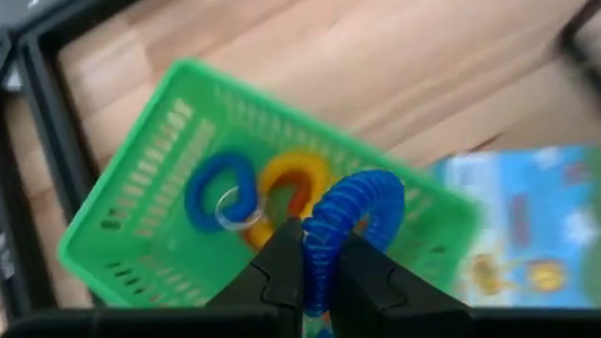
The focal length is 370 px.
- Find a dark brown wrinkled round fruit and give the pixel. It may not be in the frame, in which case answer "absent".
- absent
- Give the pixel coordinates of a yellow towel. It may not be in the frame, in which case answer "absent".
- absent
